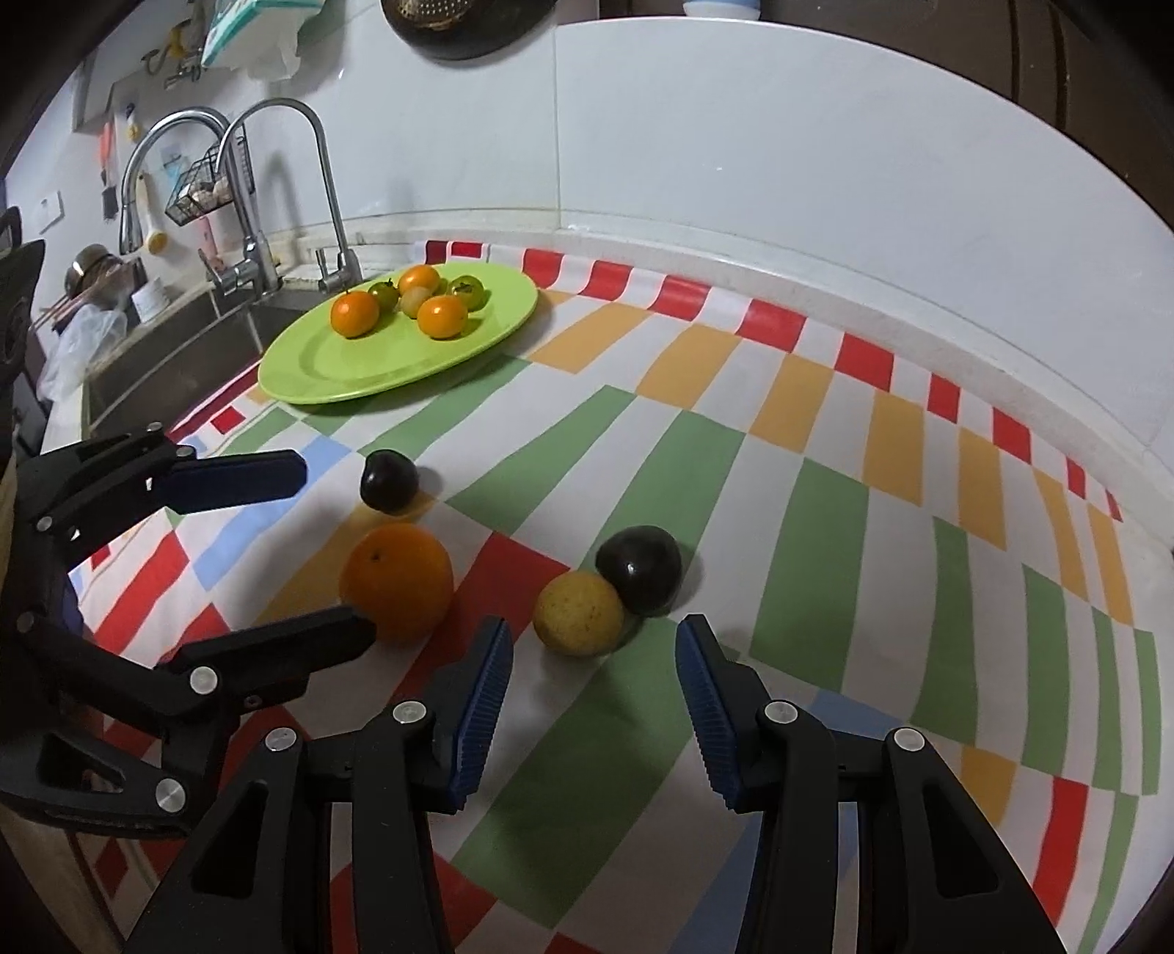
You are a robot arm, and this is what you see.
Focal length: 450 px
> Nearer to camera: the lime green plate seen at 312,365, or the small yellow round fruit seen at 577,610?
The small yellow round fruit.
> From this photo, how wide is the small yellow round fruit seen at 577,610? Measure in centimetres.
3 centimetres.
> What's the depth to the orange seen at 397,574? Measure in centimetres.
13 centimetres.
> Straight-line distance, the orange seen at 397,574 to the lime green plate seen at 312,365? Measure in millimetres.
242 millimetres.
